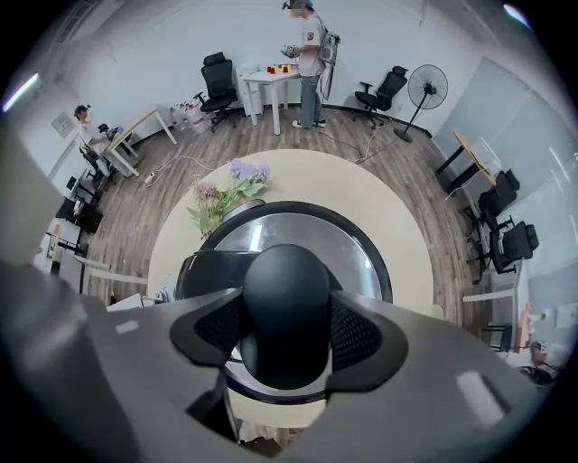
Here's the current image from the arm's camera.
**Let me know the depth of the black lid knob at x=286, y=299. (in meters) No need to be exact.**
Somewhere near 0.09 m.

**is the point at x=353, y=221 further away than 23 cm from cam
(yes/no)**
yes

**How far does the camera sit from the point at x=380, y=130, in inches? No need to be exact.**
Roughly 75 in from the viewpoint.

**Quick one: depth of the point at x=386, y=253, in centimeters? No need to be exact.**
Its depth is about 37 cm.

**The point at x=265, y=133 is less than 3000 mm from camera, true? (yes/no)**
yes

